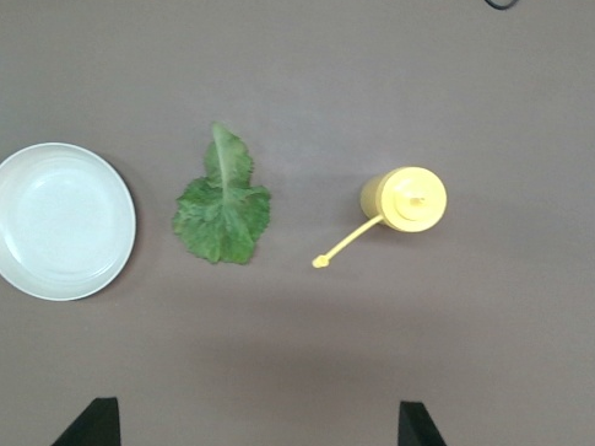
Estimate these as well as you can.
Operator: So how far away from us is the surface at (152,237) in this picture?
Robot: Looks like 616 mm.
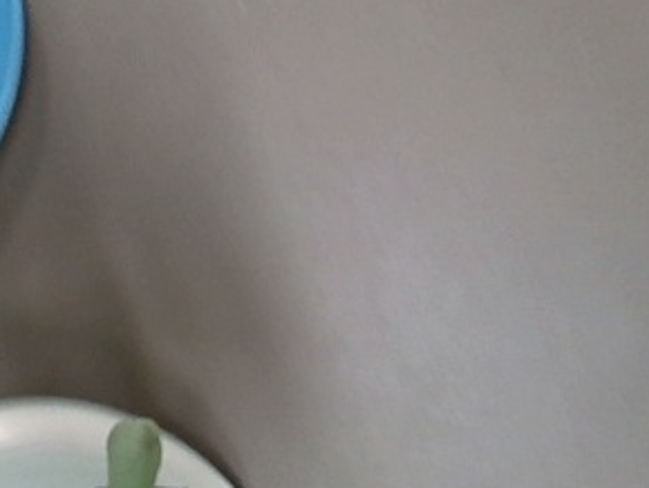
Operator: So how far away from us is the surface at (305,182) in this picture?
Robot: Looks like 356 mm.
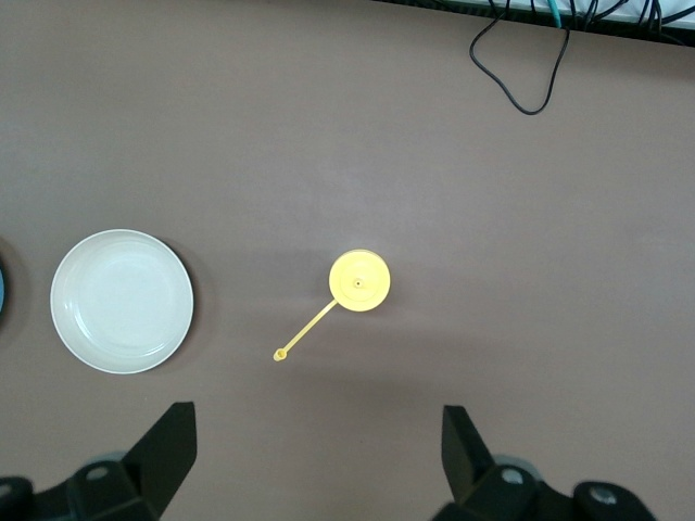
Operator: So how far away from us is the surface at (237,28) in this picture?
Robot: Looks like 582 mm.
